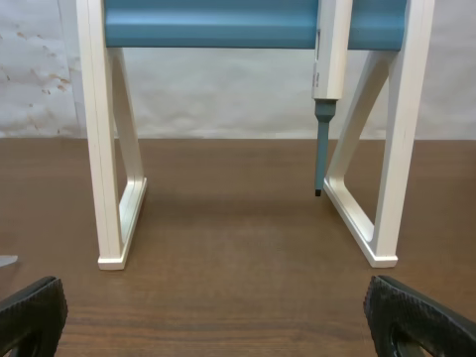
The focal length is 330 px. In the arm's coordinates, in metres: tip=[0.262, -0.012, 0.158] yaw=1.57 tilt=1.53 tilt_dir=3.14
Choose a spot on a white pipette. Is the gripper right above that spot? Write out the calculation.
White pipette: at (327, 55)
Where the gripper would land: below the image
Gap right in the image ≈ 0.086 m
Gap up in the image ≈ 0.208 m
Image right, in the arm's axes = (cos(yaw), sin(yaw)) = (cos(1.57), sin(1.57)) = (0.001, 1.000)
Image up, in the arm's axes = (-sin(yaw), cos(yaw)) = (-1.000, 0.001)
Move = gap right × image right + gap up × image up = 0.086 × (0.001, 1.000) + 0.208 × (-1.000, 0.001) = (-0.208, 0.086) m
Target = tip + move = (0.262, -0.012) + (-0.208, 0.086) = (0.054, 0.074) m
Distance to move = √((-0.208)² + 0.086²) = 0.225 m
Lined up (within 0.02 m)? 0.225 ≥ 0.02, so no
